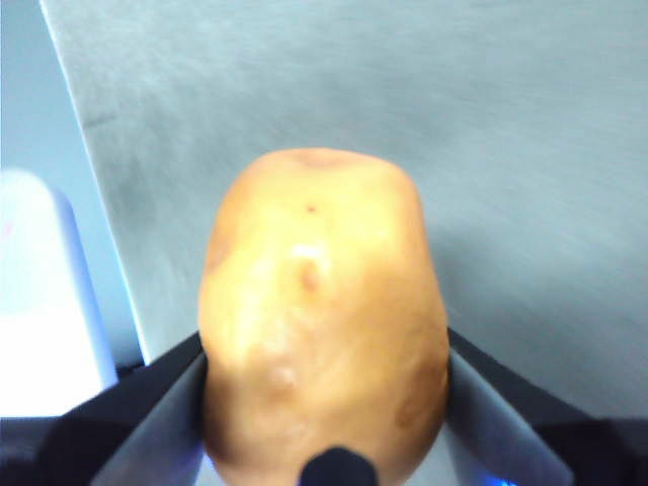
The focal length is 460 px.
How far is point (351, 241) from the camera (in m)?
0.101
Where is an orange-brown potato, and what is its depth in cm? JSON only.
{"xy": [325, 324], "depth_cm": 9.8}
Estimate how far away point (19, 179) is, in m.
0.267
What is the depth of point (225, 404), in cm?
10.8
